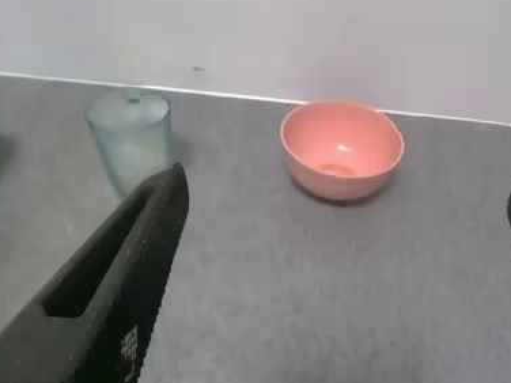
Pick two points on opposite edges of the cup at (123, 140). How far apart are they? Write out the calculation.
Real size ≈ 7.8 cm
Edges: (99, 150), (170, 122)
Size in the image = sqrt((170 - 99)^2 + (150 - 122)^2) = 76 px
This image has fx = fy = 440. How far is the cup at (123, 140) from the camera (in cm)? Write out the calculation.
Depth = focal length * real size / size in the image = 440 * 7.8 / 76 = 45.2 cm
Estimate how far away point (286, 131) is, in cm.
53.6
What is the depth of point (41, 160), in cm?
54.9
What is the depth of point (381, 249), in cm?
50.2
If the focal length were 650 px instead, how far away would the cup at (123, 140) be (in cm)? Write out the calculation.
Depth = focal length * real size / size in the image = 650 * 7.8 / 76 = 66.7 cm
